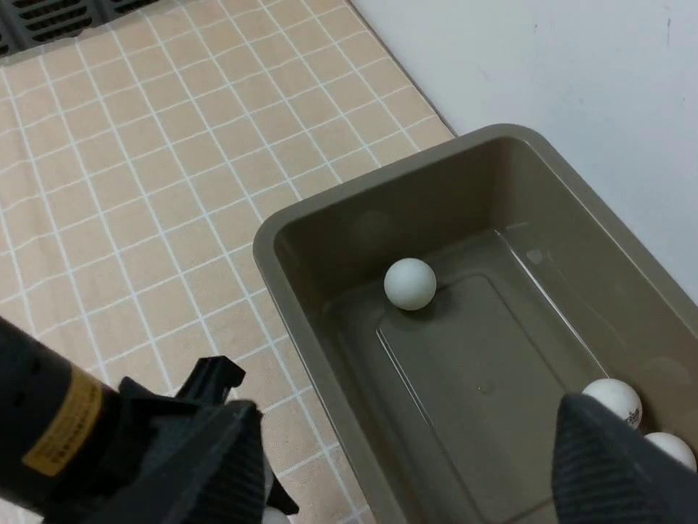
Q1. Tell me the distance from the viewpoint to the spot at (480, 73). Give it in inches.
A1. Around 21.1 in.

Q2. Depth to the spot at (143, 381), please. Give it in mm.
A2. Around 498 mm.

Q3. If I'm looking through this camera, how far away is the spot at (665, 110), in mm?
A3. Around 356 mm.

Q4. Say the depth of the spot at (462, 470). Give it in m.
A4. Around 0.442 m.

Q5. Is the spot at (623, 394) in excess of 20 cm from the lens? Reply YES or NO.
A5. YES.

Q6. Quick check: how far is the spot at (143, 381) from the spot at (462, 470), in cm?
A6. Around 24.1 cm.

